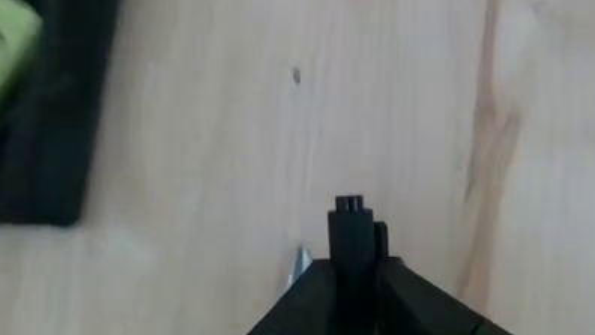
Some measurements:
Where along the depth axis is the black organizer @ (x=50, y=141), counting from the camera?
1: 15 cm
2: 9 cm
1: 15 cm
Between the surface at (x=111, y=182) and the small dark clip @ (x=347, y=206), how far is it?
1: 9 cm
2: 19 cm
1: 9 cm
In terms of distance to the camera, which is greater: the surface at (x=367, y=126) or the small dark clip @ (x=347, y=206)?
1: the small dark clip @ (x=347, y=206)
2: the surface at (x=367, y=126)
2: the surface at (x=367, y=126)
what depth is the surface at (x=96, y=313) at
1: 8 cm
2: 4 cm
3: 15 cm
3: 15 cm
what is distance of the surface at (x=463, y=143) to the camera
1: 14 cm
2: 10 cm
1: 14 cm
